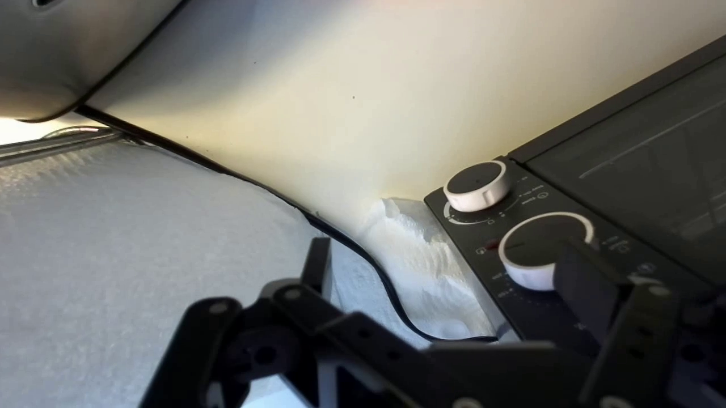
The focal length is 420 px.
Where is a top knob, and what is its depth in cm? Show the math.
Position in the image: (477, 187)
Opposite edges: (448, 199), (507, 175)
Apparent span = sqrt((507 - 448)^2 + (199 - 175)^2) = 64 px
Physical span ≈ 3.9 cm
Distance from the camera = focal length * physical span / apparent span = 420 * 3.9 / 64 = 25.6 cm
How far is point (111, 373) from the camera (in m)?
0.167
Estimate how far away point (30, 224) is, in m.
0.177
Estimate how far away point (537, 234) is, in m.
0.196
